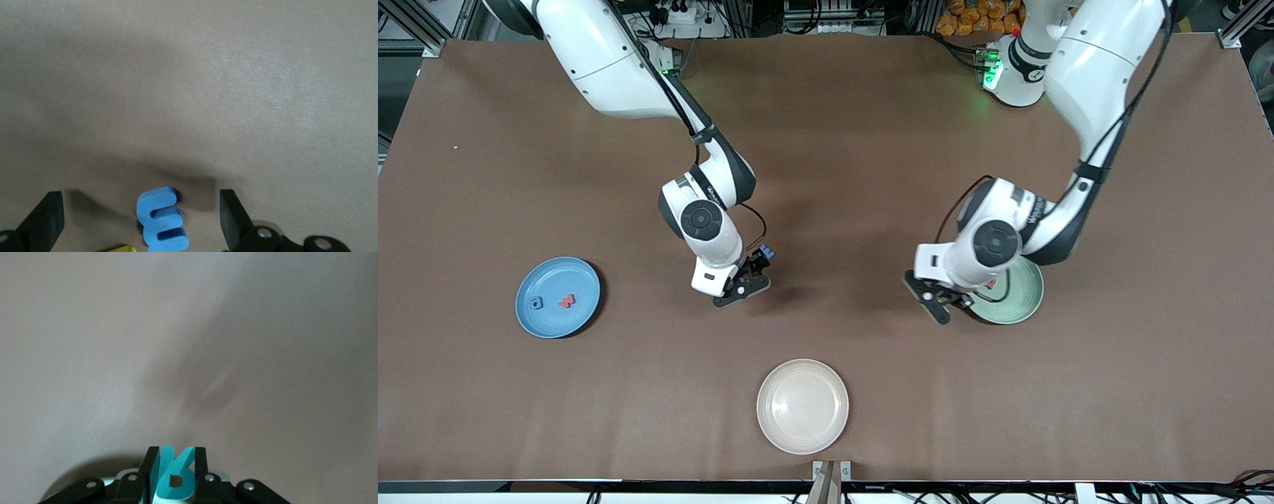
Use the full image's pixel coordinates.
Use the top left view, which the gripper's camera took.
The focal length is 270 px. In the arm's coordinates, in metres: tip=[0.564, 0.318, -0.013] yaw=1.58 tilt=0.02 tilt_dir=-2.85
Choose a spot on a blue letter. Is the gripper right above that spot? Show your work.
Blue letter: at (162, 221)
Spot straight below the gripper: (141, 193)
Gap right in the image: about 0.013 m
Gap up in the image: about -0.009 m
Image right, in the arm's axes = (cos(yaw), sin(yaw)) = (cos(1.58), sin(1.58)) = (-0.009, 1.000)
Image up, in the arm's axes = (-sin(yaw), cos(yaw)) = (-1.000, -0.009)
Move = gap right * image right + gap up * image up = 0.013 * (-0.009, 1.000) + (-0.009) * (-1.000, -0.009) = (0.009, 0.013) m
Target = tip + move = (0.564, 0.318) + (0.009, 0.013) = (0.573, 0.331) m
Length of the move = sqrt(0.009^2 + 0.013^2) = 0.016 m
Lined up (within 0.02 m)? 0.016 < 0.02, so yes
